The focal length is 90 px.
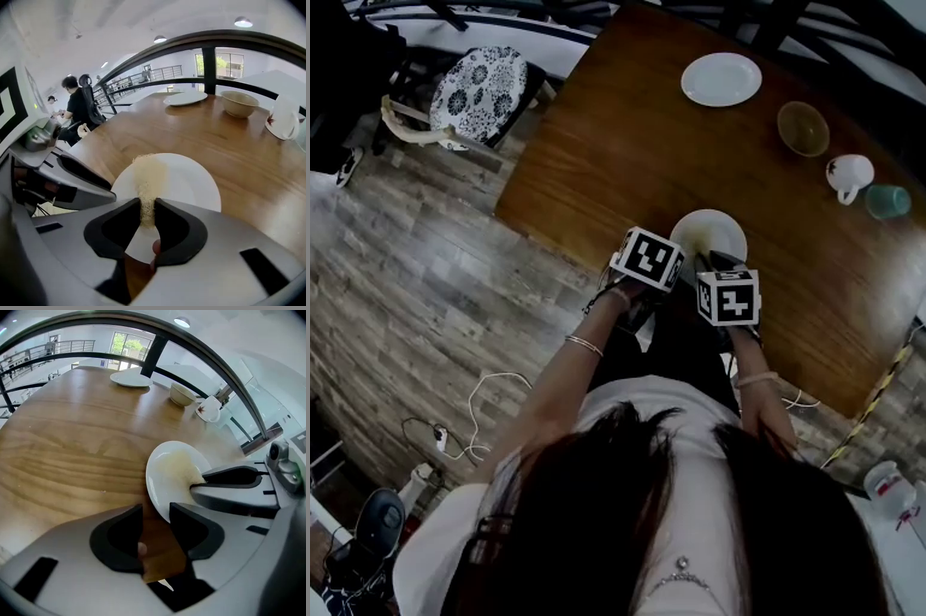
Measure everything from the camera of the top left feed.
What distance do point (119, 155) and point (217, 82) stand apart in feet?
1.66

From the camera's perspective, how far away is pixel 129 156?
190mm

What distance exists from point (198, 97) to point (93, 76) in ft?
11.47

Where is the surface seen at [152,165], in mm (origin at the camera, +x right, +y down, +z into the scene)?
(0, 16, 118)

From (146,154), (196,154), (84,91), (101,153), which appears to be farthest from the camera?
(84,91)

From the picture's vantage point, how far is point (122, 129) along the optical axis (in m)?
0.28

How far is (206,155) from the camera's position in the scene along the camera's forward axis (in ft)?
0.47

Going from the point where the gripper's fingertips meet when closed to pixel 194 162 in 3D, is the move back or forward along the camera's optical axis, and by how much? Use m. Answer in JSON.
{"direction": "forward", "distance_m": 0.023}

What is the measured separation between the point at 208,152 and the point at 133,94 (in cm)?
413.6

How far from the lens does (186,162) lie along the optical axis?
0.13 m

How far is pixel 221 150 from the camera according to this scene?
0.464 feet

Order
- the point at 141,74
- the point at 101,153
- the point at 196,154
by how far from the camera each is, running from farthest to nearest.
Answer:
1. the point at 141,74
2. the point at 101,153
3. the point at 196,154

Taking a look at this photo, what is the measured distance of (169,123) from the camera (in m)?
0.24

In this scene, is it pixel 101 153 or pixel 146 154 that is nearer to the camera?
pixel 146 154

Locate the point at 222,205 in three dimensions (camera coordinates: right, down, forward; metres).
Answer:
(0.088, 0.066, 0.089)

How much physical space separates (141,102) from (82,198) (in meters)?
0.48

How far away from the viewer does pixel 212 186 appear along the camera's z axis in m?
0.10

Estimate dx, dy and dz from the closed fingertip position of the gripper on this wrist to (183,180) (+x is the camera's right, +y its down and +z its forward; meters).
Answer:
(0.052, -0.015, 0.016)

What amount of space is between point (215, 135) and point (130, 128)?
0.23 m

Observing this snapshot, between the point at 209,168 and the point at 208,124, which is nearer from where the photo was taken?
the point at 209,168

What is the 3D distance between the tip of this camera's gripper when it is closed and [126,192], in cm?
3.9

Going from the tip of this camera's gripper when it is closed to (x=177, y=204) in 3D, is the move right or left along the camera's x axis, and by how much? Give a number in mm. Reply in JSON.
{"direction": "right", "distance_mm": 34}

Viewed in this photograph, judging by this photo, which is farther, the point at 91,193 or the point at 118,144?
the point at 118,144

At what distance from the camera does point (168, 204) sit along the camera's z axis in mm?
83

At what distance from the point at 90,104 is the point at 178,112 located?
1265 mm

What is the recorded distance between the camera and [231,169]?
0.376 feet

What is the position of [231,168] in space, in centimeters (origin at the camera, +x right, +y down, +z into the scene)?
(12.3, 2.4, 11.6)
